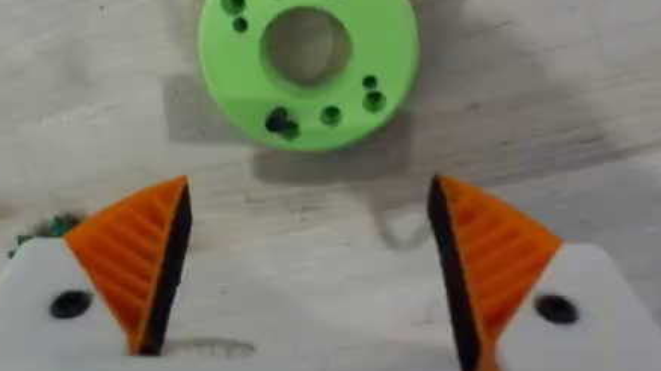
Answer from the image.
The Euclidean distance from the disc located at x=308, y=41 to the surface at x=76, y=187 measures 14 cm.
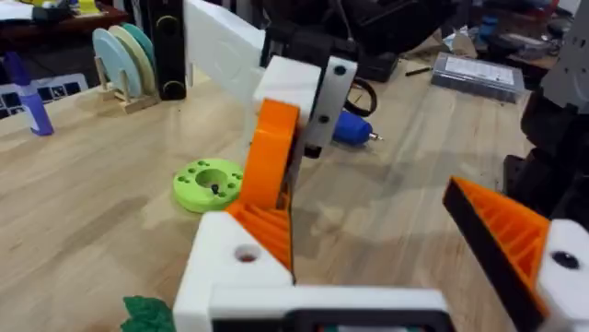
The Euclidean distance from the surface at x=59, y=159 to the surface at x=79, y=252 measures 18 cm.
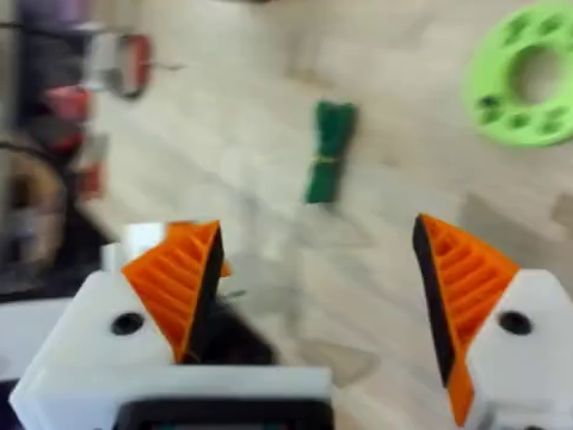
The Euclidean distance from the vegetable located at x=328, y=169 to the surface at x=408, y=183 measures 8 cm.
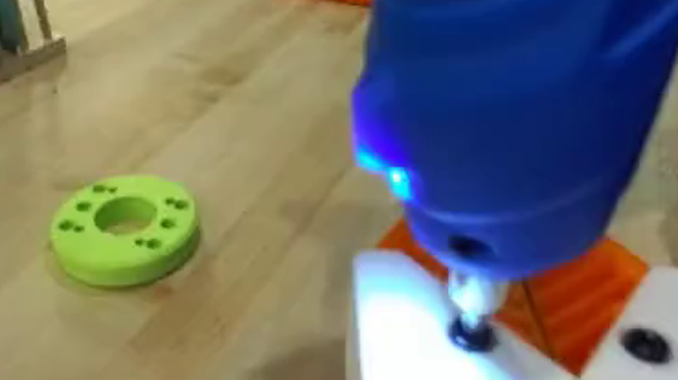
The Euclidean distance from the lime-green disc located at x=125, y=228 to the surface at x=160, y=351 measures 10 cm.
